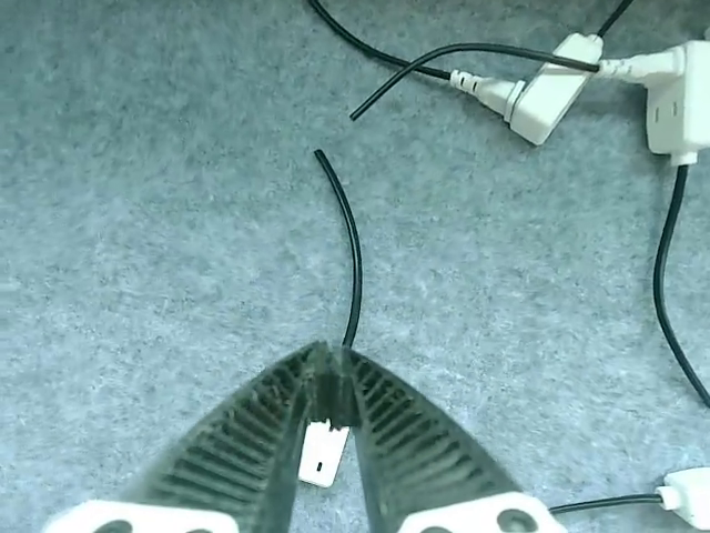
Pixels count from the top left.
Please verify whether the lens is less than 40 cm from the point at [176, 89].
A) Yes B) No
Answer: A
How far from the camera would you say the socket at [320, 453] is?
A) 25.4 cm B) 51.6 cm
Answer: A
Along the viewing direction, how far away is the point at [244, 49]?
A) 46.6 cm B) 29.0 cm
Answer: B
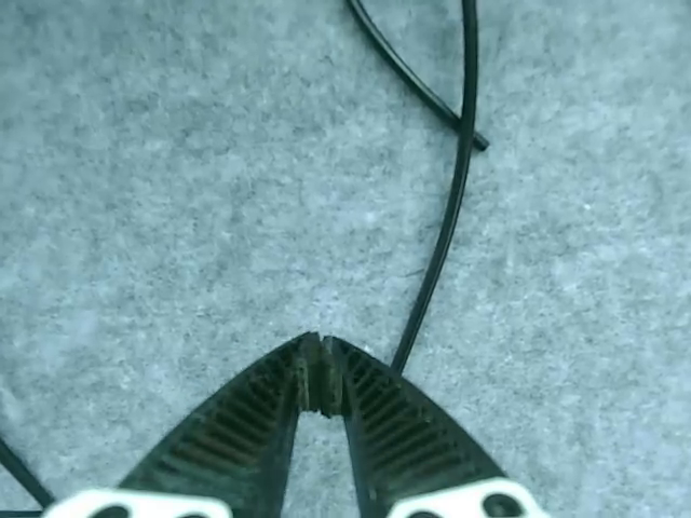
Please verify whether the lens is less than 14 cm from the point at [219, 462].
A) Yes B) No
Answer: A
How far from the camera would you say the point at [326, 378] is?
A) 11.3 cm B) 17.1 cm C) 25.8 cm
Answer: A
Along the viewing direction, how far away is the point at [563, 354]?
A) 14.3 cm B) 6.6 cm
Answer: A
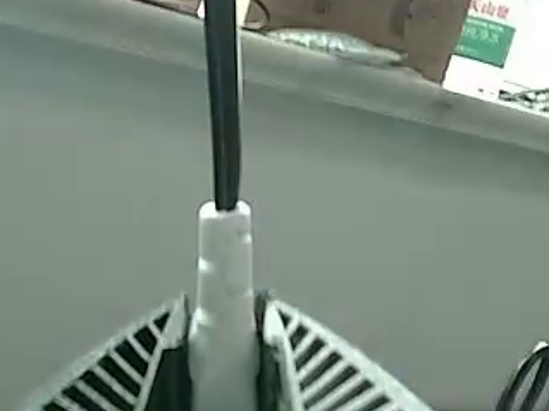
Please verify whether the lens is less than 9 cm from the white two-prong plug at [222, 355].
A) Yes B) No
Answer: B
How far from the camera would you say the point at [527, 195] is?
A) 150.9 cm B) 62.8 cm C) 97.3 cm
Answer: B
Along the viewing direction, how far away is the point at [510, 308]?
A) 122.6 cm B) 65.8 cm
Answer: B
